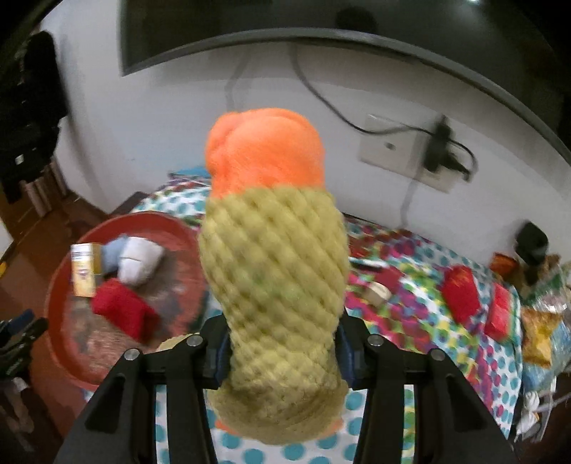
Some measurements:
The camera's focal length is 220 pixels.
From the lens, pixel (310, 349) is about 8.0 centimeters away.
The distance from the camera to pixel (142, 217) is 35.5 centimeters.
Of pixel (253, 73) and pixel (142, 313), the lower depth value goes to pixel (142, 313).
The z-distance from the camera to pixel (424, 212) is 35.1 centimeters.
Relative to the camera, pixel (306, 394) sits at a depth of 7.5 centimeters.
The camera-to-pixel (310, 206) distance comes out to 7.4 centimeters.
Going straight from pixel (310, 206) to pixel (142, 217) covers 40.0 centimeters.
